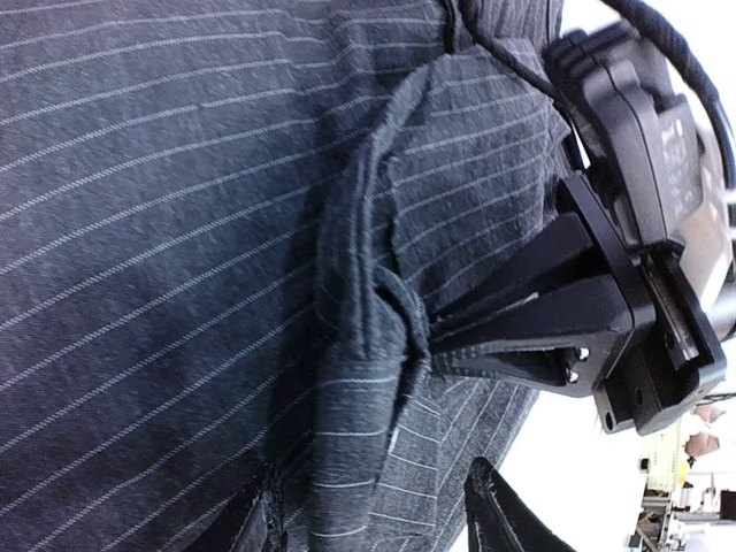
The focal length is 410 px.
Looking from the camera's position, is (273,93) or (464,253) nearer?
(273,93)

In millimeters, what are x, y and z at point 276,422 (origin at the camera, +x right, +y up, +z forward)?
(-27, -43, 113)

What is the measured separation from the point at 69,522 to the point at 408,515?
11.4 centimetres

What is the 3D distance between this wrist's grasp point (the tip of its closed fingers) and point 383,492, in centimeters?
4.0

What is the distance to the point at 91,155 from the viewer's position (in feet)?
0.27

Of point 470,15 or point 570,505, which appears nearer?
point 470,15

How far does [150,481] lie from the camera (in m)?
0.08

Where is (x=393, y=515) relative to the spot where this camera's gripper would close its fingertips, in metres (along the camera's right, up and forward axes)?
(0.008, -0.035, 0.034)

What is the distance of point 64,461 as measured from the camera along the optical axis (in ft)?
0.22

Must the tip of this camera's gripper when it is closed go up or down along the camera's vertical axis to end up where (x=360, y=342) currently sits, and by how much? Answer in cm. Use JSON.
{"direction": "up", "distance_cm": 3.4}

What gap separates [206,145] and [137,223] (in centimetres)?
3.1

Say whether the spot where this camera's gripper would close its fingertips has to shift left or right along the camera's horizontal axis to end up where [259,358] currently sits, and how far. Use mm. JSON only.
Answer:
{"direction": "left", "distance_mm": 32}

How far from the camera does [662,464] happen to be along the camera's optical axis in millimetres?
719

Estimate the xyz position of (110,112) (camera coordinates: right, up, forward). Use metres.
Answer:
(-0.068, 0.044, 0.087)

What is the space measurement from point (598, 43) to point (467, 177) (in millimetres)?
104

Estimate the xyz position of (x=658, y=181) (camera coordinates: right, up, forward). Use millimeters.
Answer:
(65, 21, 73)

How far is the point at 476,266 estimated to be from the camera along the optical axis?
0.595ft

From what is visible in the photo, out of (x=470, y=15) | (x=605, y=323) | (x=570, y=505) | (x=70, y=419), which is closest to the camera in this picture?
(x=70, y=419)

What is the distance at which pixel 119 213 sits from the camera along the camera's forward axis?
0.288ft

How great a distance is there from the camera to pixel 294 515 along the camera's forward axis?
108mm

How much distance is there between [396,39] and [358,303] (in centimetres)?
12.5

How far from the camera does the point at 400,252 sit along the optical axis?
15.1 cm

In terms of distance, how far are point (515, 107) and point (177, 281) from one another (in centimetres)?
16.9

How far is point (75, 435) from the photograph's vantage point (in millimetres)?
72

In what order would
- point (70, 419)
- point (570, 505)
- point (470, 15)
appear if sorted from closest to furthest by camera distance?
1. point (70, 419)
2. point (470, 15)
3. point (570, 505)

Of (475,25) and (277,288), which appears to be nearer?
(277,288)
